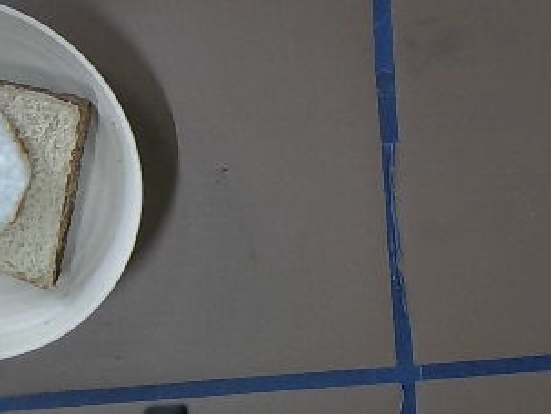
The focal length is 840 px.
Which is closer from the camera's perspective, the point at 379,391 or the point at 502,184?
the point at 502,184

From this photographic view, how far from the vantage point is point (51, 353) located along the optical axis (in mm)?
520

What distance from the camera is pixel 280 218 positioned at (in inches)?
18.90

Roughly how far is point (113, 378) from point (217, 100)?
0.580ft

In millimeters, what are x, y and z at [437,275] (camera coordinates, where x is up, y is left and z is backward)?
(-39, -92, -479)

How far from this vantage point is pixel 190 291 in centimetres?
49.9

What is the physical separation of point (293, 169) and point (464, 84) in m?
0.106

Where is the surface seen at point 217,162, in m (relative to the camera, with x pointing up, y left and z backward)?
(0.025, 0.032, -0.475)

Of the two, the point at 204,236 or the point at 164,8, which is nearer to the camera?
the point at 164,8

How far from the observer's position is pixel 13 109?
0.460 meters

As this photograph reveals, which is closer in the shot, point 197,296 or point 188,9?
point 188,9

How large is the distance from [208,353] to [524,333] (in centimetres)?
18.3

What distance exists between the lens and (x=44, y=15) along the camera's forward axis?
0.464m

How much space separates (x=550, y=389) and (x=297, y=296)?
15.8 cm

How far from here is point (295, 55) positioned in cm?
45.3

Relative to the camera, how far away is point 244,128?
1.535 feet

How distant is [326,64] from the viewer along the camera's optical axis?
0.453 m

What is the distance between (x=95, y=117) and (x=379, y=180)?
157 mm

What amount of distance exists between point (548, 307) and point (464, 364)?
0.193ft

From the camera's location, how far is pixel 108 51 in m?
0.465

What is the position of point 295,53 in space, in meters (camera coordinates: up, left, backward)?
(0.083, -0.010, -0.453)
